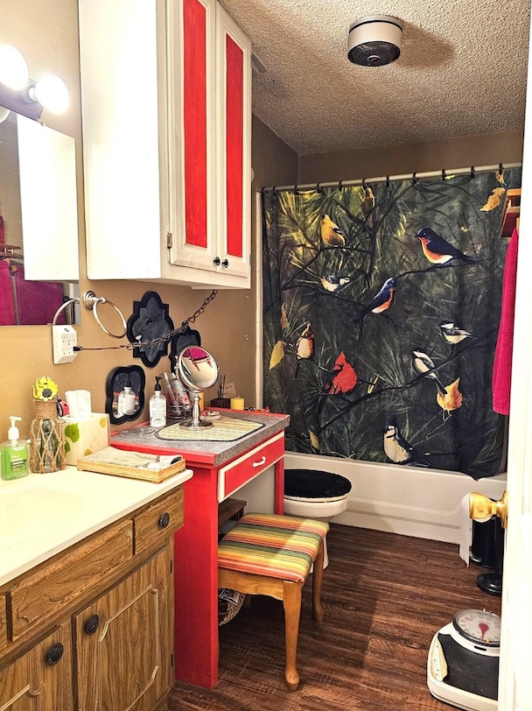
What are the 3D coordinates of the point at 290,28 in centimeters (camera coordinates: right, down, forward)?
(10, -137, 211)

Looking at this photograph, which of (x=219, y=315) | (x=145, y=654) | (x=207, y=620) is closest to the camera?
(x=145, y=654)

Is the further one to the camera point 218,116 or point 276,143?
point 276,143

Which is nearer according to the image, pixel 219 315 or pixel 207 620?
pixel 207 620

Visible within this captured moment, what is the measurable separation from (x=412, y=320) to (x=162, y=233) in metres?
1.72

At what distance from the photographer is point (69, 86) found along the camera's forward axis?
67.8 inches

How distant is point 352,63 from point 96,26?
1202 millimetres

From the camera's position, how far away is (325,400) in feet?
10.3

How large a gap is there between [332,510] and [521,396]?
6.22 feet

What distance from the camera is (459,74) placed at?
2.49 meters

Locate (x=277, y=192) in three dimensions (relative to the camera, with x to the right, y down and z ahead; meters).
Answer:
(0.07, -1.02, 3.15)

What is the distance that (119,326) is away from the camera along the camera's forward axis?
2.00 meters

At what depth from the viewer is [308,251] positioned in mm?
3112

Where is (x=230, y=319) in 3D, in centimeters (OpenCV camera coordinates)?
(-21, -21, 295)

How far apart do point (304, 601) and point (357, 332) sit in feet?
4.95

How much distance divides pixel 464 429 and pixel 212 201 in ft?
6.10

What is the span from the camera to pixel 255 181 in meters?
3.16

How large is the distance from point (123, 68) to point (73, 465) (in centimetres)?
131

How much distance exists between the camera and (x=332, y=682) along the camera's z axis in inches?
70.1

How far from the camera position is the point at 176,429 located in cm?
197

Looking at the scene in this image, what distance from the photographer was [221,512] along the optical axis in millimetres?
2195

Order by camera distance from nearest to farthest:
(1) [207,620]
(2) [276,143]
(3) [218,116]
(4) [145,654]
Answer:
(4) [145,654] < (1) [207,620] < (3) [218,116] < (2) [276,143]

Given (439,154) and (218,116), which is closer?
(218,116)
